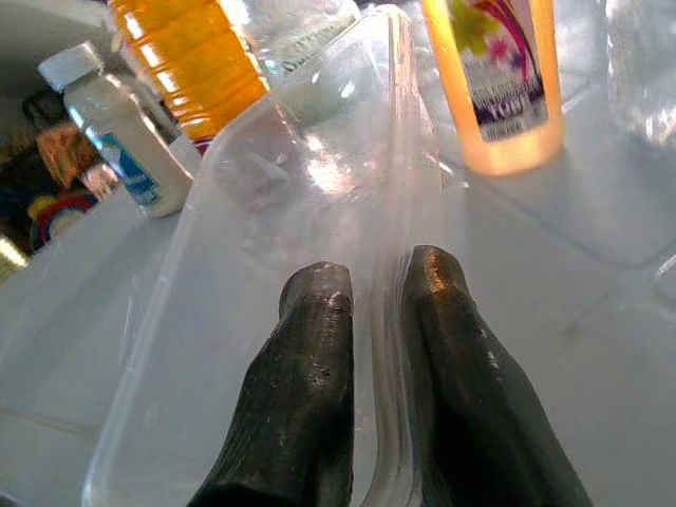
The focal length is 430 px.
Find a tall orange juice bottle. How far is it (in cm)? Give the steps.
Location: (493, 44)
Edge pixels: (445, 89), (557, 79)
Apparent size = √((557 - 445)² + (89 - 79)²) = 112 px
Actual size ≈ 4.8 cm
Depth = focal length × actual size / apparent size = 430 × 4.8 / 112 = 18.4 cm
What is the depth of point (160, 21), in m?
0.241
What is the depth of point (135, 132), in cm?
35.0
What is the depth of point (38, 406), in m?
0.235
